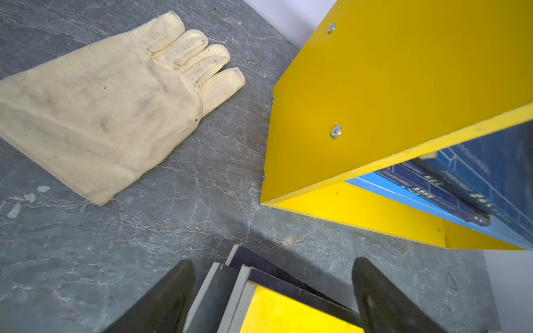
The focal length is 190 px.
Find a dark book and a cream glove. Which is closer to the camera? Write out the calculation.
Dark book: pixel (206, 311), depth ≈ 16.1 cm
Cream glove: pixel (98, 112), depth ≈ 19.2 cm
Compare the depths: 16.1 < 19.2
Answer: dark book
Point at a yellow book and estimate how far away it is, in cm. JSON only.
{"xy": [267, 311], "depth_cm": 15.0}
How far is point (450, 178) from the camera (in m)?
0.142
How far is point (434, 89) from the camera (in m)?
0.097
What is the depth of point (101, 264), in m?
0.165
